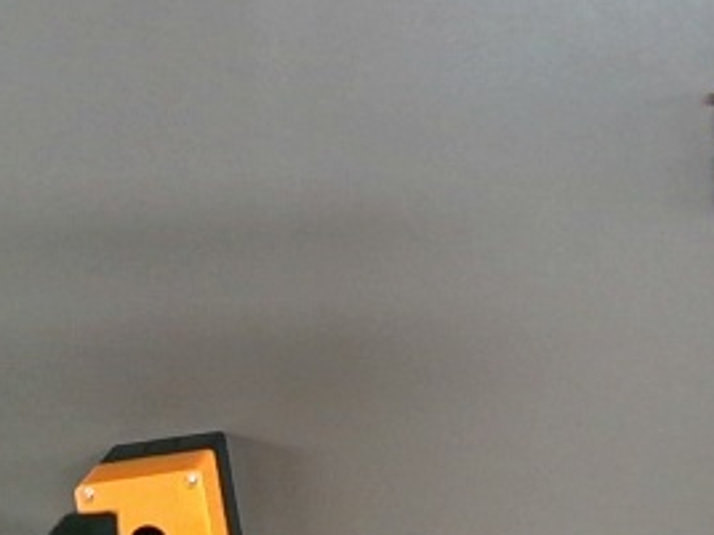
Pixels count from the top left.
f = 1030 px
### dist point 291,203 to point 486,59?
A. 74 mm
B. 146 mm
C. 288 mm
B

### I need to know if point 368,496 is closer than 300 mm to the camera.
A. No
B. Yes
A

### What's the range from the camera to point 313,19?
A. 610 mm
B. 877 mm
A

### What's the 3D distance point 241,115 to point 368,496?
A. 248 mm
B. 563 mm
C. 374 mm
D. 165 mm
A

